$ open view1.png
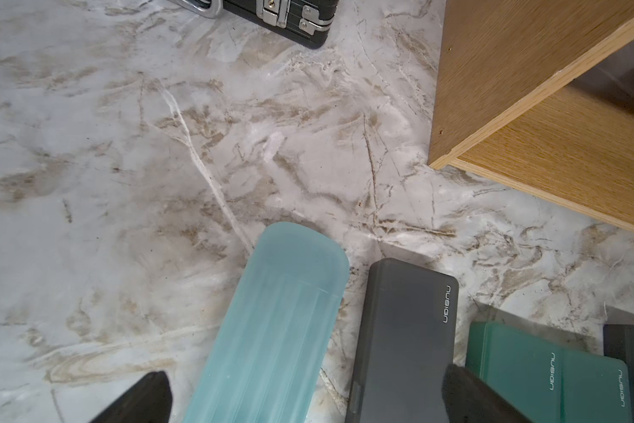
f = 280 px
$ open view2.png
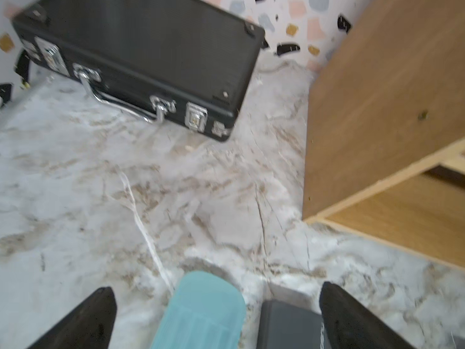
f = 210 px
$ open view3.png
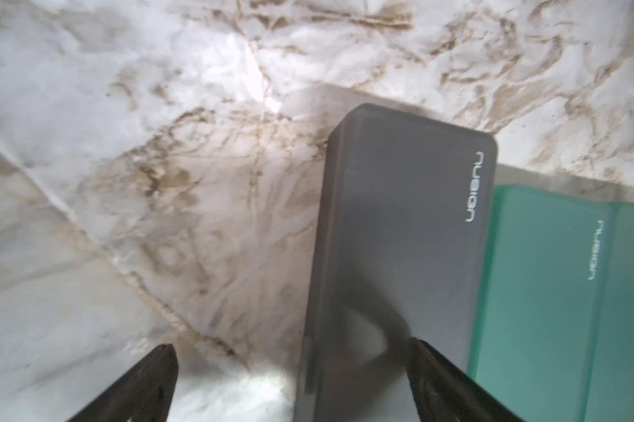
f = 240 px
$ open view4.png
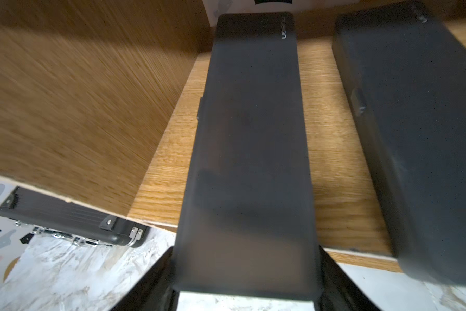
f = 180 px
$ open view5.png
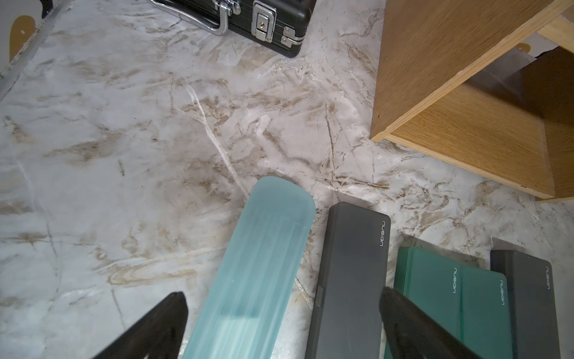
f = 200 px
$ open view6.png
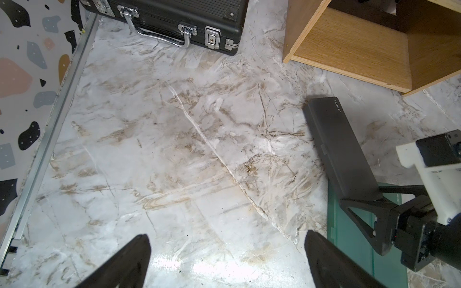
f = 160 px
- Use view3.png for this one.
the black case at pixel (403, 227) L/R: right
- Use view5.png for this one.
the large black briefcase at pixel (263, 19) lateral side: left
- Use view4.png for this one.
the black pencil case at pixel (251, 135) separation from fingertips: 6.2 centimeters
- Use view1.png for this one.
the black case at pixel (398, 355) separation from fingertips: 13.7 centimeters
